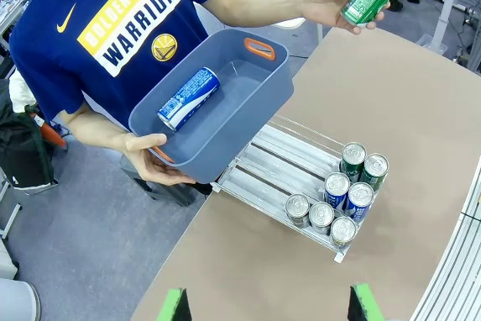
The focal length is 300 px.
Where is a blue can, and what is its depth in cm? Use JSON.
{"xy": [337, 183], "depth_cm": 59.9}
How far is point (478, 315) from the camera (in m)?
0.692
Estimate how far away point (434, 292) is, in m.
0.740
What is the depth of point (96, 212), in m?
1.844
